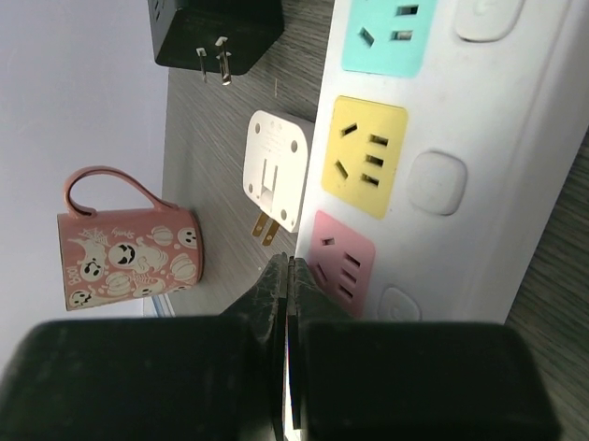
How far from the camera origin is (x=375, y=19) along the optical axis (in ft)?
0.35

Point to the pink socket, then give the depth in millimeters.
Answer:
(339, 261), 131 millimeters

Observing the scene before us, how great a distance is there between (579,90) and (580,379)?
0.247 ft

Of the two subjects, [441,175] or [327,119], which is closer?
[441,175]

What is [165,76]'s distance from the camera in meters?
0.42

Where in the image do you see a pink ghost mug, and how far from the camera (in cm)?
[132, 253], 31.6 cm

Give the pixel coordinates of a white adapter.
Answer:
(275, 175)

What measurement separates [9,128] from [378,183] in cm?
48.5

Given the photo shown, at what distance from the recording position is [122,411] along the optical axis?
0.03 metres

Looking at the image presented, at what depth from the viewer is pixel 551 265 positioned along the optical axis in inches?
3.95

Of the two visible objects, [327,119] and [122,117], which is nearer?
[327,119]

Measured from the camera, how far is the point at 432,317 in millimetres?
99

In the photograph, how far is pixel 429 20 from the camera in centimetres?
9.2

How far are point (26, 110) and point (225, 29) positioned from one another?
360mm

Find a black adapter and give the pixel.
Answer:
(222, 28)

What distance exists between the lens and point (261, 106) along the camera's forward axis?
23.3 cm

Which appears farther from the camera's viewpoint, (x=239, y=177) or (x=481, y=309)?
(x=239, y=177)

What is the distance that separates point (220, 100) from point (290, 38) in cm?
10.5

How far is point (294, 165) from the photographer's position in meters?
0.18

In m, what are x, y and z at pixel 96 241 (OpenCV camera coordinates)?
(-0.165, 0.018, 0.304)

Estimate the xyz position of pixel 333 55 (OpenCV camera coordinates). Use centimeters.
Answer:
(1.3, -5.6, 12.5)
